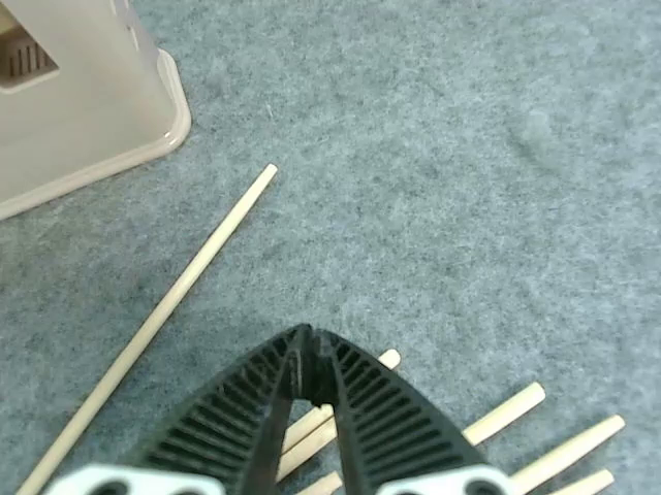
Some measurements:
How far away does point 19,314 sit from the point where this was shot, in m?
0.191m
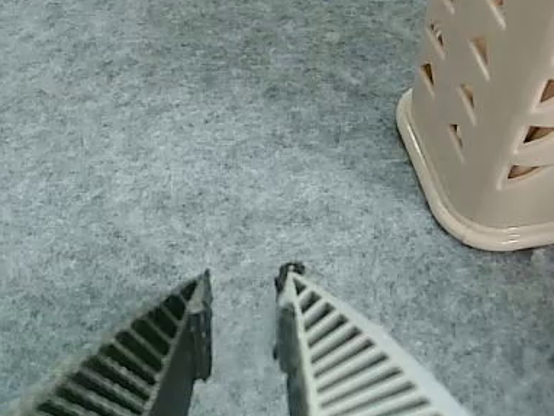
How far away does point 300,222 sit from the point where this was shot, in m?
0.212m
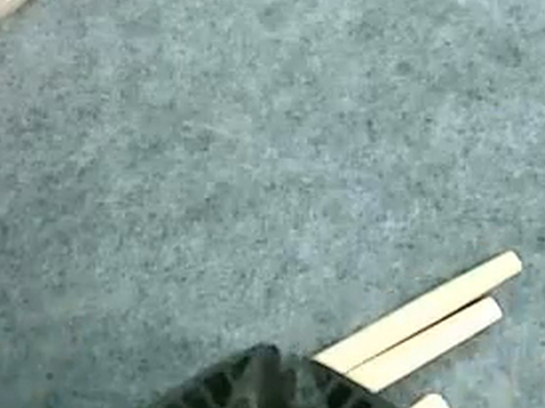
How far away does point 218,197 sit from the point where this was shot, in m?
0.190m
